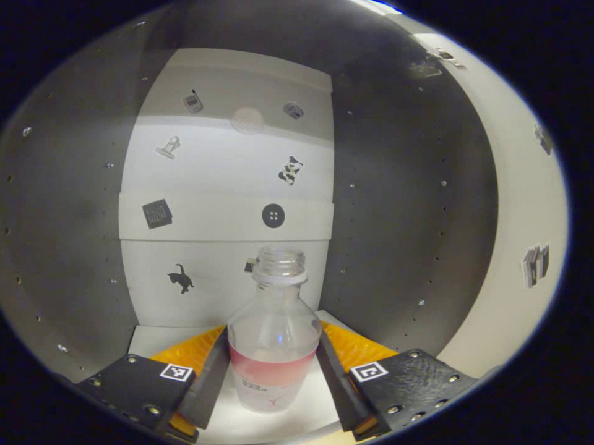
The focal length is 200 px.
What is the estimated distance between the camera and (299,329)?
0.325 ft

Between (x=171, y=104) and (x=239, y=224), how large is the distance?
0.255 metres

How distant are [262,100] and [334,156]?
0.593ft

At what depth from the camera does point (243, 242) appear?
28.6cm

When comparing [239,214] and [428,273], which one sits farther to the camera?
[239,214]

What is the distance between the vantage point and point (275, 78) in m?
0.291

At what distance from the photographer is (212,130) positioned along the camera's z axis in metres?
0.251

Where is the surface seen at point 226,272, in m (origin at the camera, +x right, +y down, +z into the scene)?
(-0.106, 0.087, 0.277)

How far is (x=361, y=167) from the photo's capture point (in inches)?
11.86

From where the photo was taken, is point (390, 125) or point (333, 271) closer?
point (390, 125)

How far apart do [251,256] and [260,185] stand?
0.127 meters

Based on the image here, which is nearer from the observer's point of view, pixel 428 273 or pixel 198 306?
pixel 428 273

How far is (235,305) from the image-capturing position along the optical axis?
288 millimetres

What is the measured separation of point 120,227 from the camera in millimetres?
193

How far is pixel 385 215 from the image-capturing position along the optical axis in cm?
26.0

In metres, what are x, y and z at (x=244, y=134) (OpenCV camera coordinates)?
(-0.079, -0.159, 0.276)

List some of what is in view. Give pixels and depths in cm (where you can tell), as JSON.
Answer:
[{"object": "white back panel", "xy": [224, 216], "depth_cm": 26.9}, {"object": "pale open door", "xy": [521, 204]}, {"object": "white cabinet floor", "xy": [249, 426]}]

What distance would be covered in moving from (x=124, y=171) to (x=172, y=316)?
269mm
